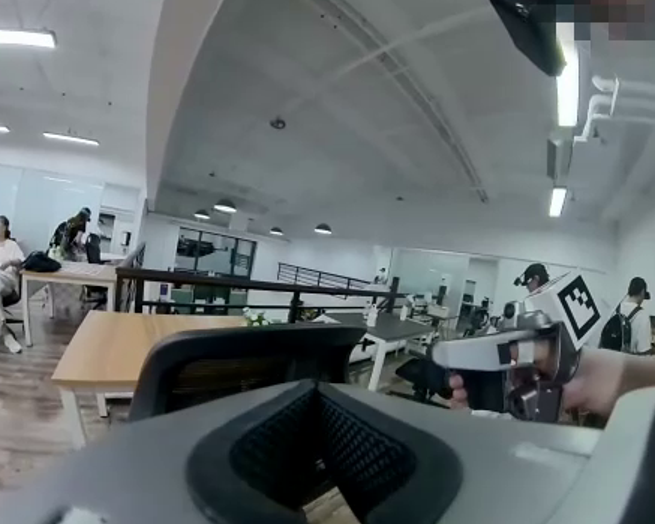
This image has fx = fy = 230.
| viewer distance to the wooden worktop seen at (105, 345) (feet) | 2 |
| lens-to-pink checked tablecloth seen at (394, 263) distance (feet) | Not visible. |
